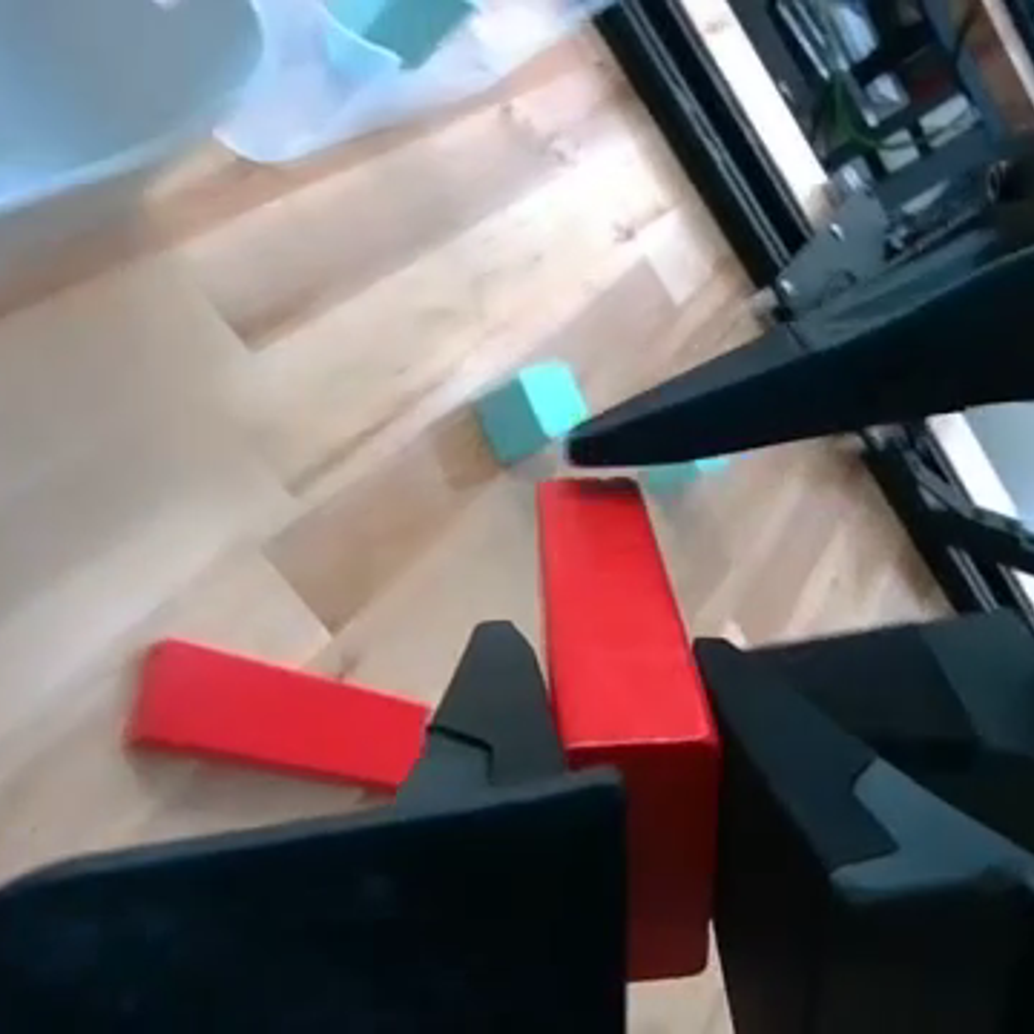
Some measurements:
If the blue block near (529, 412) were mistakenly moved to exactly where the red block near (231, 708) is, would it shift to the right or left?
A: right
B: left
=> B
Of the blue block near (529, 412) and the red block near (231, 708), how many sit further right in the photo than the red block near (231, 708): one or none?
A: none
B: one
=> B
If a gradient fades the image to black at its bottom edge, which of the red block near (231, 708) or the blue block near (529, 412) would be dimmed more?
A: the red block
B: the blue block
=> A
